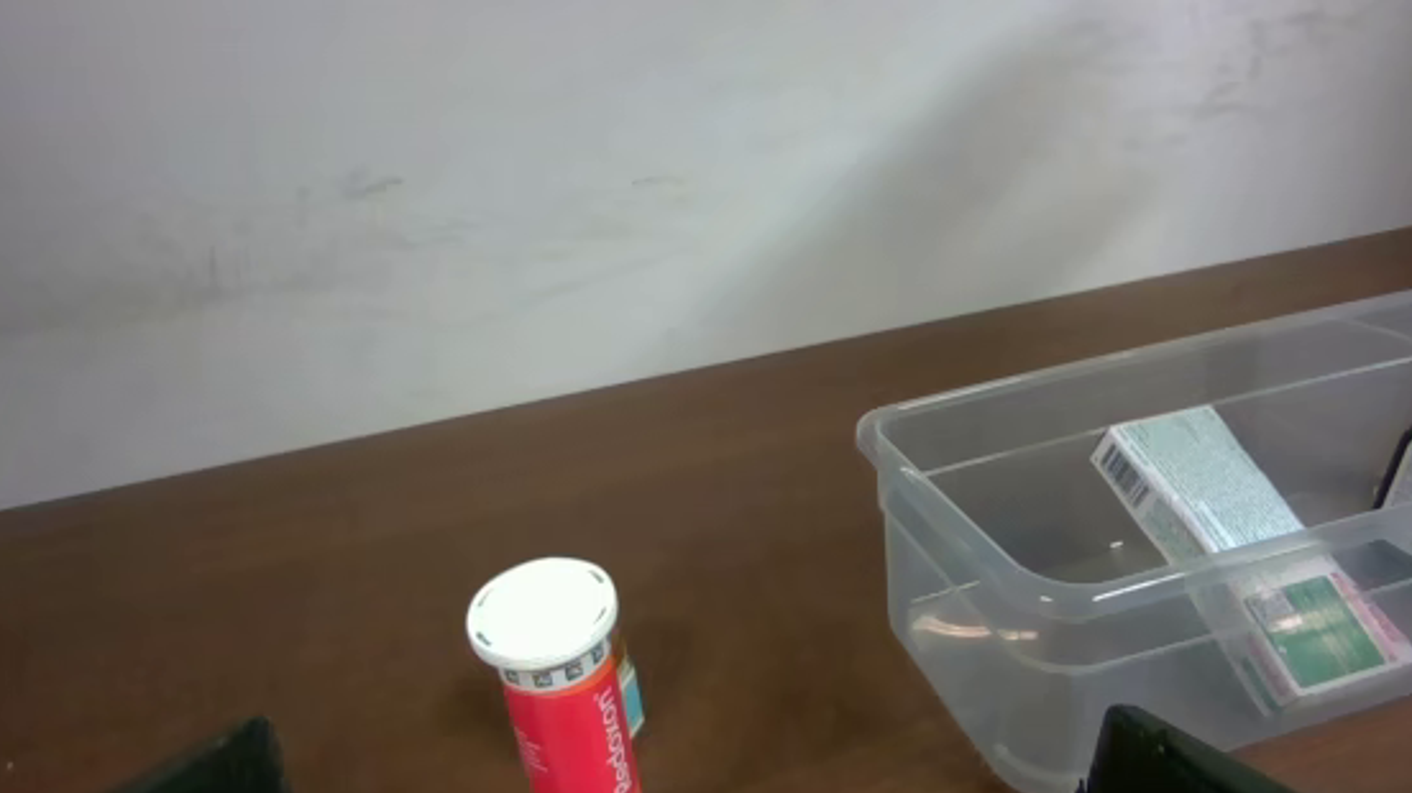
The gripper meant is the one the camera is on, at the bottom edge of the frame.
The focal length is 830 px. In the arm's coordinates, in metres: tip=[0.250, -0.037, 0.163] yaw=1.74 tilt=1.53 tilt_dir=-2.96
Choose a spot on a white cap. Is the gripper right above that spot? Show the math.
White cap: at (543, 612)
Going straight down, the gripper lands: below the image
Offset right in the image ≈ -0.037 m
Offset up in the image ≈ 0.077 m
Image right, in the arm's axes = (cos(yaw), sin(yaw)) = (cos(1.74), sin(1.74)) = (-0.168, 0.986)
Image up, in the arm's axes = (-sin(yaw), cos(yaw)) = (-0.986, -0.168)
Move = offset right * image right + offset up * image up = -0.037 * (-0.168, 0.986) + 0.077 * (-0.986, -0.168) = (-0.070, -0.049) m
New position = tip + move = (0.250, -0.037) + (-0.070, -0.049) = (0.180, -0.086) m
Distance to move = sqrt((-0.070)^2 + (-0.049)^2) = 0.085 m
Lined up (within 0.02 m)? 0.085 >= 0.02, so no
